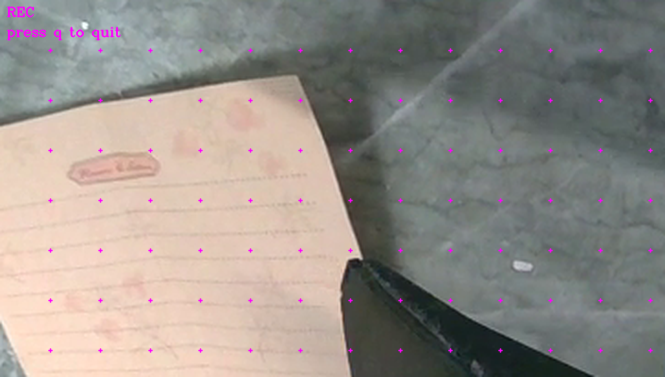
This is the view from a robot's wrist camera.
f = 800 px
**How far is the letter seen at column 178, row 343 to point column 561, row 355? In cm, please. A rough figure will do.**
~11 centimeters

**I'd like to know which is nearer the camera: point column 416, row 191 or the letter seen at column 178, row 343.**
point column 416, row 191

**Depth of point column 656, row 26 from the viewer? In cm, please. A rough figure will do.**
~18 centimeters

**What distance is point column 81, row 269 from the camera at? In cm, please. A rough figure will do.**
~25 centimeters

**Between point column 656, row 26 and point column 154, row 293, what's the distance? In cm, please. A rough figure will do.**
~15 centimeters

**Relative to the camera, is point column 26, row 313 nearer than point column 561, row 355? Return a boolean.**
false

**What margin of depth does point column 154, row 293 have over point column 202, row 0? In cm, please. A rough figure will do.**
~4 centimeters

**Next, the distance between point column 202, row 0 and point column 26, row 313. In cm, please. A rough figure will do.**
~13 centimeters

